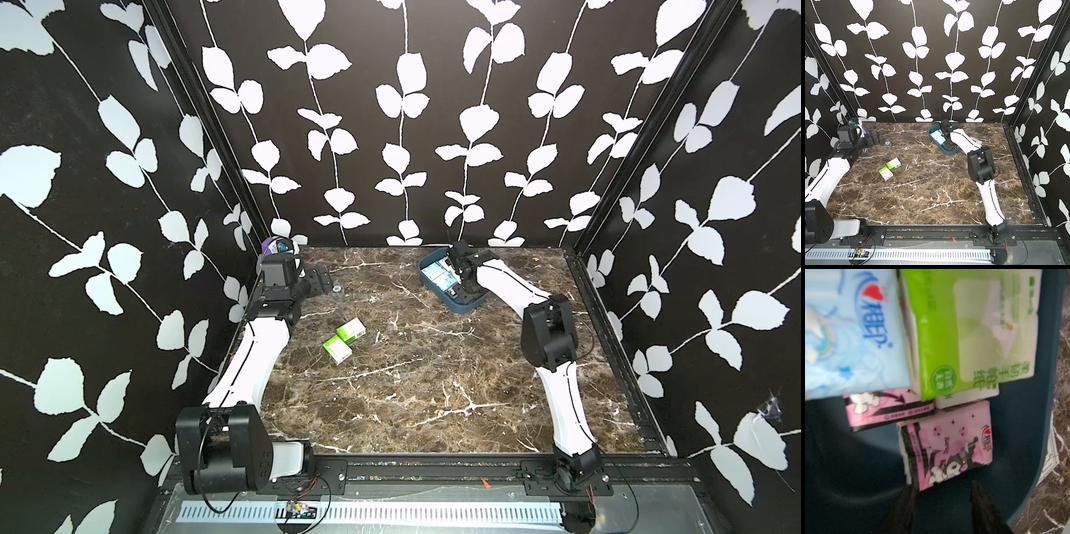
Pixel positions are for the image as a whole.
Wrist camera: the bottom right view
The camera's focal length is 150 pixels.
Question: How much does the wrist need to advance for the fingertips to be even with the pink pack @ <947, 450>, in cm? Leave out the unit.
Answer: 2.1

